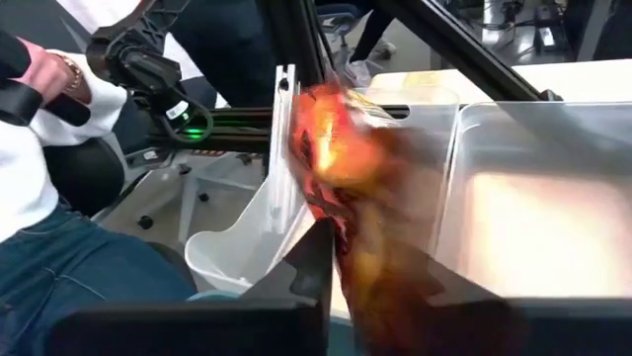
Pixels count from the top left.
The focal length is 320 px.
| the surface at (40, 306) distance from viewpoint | 30.2 cm. |
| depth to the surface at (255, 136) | 37.9 cm. |
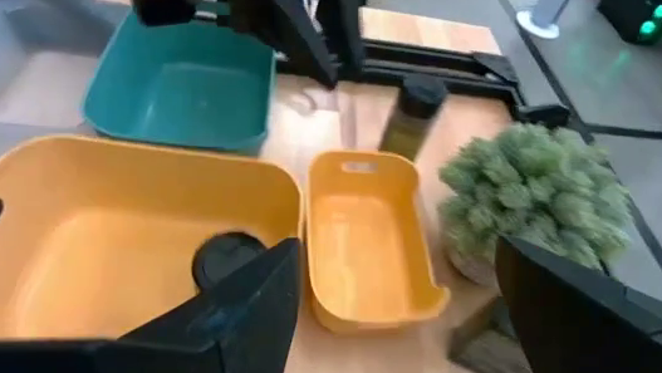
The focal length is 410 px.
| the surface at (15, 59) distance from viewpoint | 43.4 cm. |
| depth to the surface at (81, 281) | 32.3 cm. |
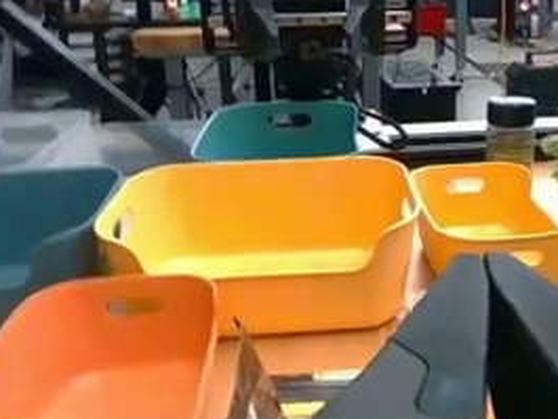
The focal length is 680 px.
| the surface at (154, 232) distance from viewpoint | 54.3 cm. |
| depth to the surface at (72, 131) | 68.0 cm. |
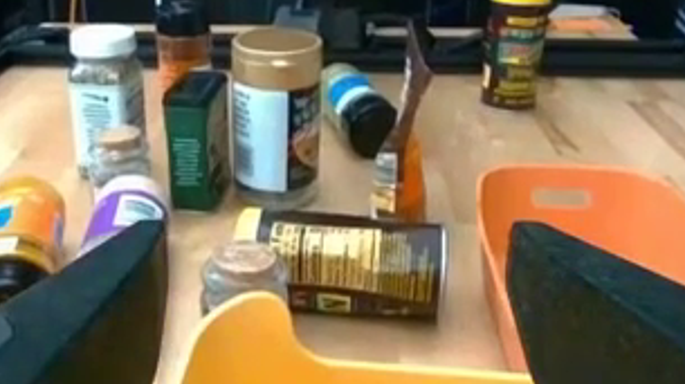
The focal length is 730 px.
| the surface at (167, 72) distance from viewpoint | 54.3 cm. |
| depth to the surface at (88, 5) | 253.6 cm. |
